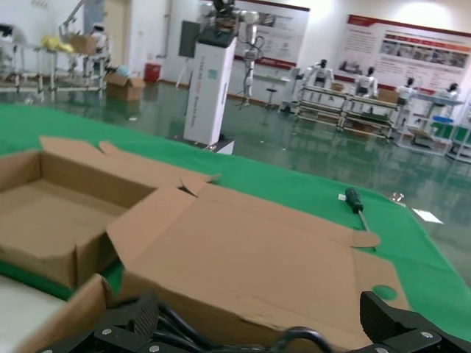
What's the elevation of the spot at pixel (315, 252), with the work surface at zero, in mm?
49 mm
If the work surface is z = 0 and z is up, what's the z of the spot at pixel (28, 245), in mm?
0 mm
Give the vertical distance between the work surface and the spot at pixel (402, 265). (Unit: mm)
0 mm
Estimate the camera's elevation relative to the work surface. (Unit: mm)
252 mm
